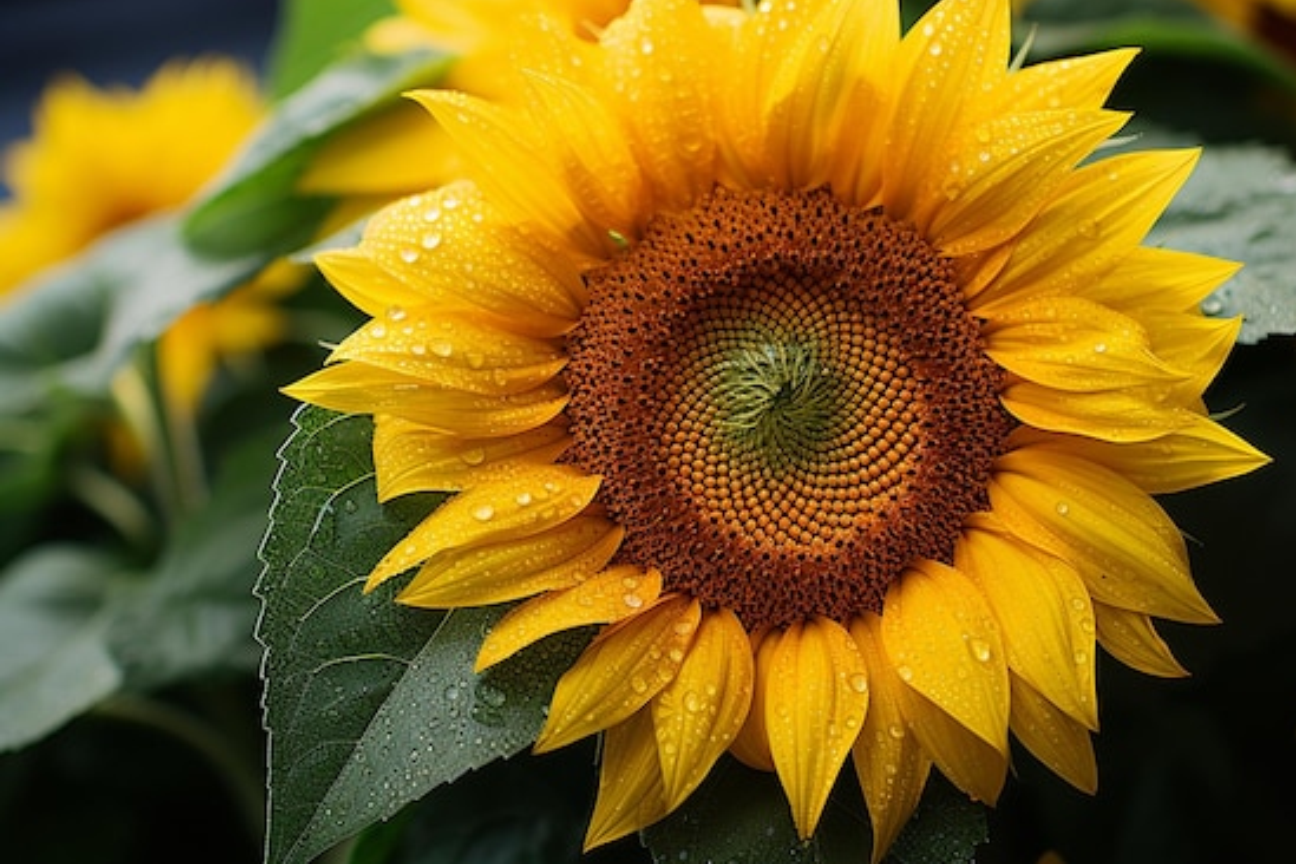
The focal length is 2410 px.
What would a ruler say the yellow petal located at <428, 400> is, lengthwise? About 1.8 in.
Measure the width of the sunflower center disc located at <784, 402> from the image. Best guess: 2.9 in.
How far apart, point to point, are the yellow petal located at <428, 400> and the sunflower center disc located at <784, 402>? Somewhere around 2.5 in.
